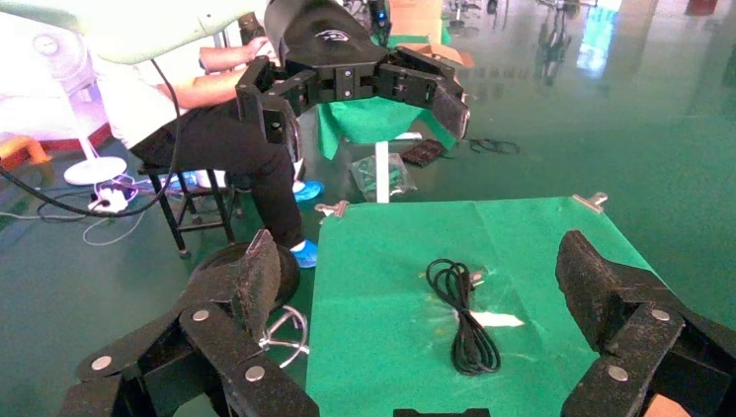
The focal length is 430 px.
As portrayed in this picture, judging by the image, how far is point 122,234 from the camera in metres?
2.06

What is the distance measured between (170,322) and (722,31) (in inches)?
248.54

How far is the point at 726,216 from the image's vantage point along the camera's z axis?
193.6 centimetres

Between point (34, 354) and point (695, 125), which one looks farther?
point (695, 125)

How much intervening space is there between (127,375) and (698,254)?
2197mm

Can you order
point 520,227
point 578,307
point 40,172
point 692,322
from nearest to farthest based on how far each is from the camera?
1. point 692,322
2. point 578,307
3. point 520,227
4. point 40,172

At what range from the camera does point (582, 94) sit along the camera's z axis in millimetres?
3266

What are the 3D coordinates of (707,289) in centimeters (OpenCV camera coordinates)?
(130.6, 30.9, 157.6)

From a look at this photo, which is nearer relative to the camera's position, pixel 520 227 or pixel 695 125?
pixel 520 227

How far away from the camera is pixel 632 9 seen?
5.50 metres

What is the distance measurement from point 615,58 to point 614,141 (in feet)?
5.98

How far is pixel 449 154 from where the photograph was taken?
2543 mm

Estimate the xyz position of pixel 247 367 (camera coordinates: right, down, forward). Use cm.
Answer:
(-2.3, 3.0, 8.3)

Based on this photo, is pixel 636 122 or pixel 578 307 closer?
pixel 578 307

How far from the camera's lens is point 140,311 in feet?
5.42

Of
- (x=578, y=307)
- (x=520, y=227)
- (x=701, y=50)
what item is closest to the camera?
(x=578, y=307)

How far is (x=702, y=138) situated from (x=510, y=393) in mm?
2880

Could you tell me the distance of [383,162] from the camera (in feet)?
6.59

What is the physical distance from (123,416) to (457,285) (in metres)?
0.67

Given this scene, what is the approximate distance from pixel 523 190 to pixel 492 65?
2083mm

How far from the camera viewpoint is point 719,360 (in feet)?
0.28

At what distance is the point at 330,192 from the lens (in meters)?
2.28

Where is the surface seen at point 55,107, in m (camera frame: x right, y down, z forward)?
(-1.839, -0.597, 2.617)
